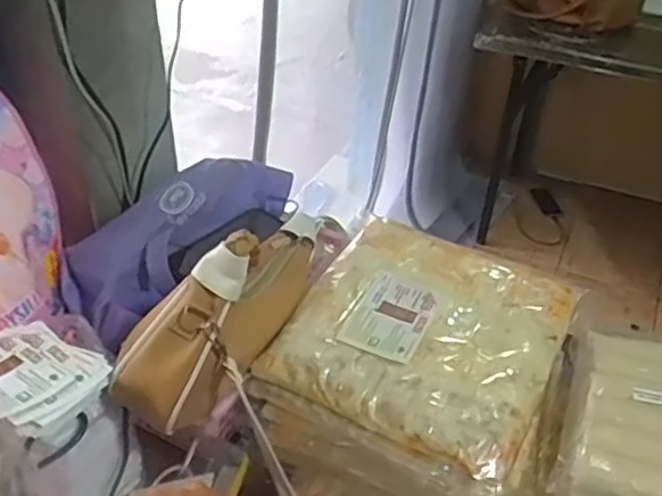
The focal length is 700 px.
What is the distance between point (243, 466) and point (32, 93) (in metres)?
0.422

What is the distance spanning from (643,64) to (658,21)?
37.8 cm

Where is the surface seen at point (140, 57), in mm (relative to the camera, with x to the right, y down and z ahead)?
(-210, -211, 781)

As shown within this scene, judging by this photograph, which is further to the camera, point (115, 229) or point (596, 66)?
point (596, 66)

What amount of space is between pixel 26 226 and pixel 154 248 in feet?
0.399

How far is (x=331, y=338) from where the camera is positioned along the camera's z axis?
2.182 feet

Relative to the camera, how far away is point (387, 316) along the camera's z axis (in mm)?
687

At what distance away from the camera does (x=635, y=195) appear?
2525 millimetres

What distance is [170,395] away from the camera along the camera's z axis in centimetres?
58.6

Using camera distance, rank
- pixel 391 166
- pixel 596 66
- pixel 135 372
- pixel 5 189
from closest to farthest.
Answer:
pixel 135 372, pixel 5 189, pixel 596 66, pixel 391 166

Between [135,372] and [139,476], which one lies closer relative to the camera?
[135,372]

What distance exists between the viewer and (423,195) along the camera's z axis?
89.62 inches

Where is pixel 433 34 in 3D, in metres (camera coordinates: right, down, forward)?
(0.254, -0.525, 1.706)

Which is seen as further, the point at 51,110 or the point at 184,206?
the point at 184,206

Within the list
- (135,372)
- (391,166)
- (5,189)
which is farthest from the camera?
(391,166)

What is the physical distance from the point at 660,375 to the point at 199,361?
42.9 cm

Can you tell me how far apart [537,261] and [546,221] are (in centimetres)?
20.5

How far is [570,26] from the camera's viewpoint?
186.8 centimetres

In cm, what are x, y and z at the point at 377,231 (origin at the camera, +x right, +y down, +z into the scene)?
(5.2, -1.8, 77.7)

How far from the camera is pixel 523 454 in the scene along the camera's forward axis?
634mm

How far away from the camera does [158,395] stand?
586mm

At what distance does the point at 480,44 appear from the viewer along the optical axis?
1814 mm

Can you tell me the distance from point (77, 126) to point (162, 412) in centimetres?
31.7
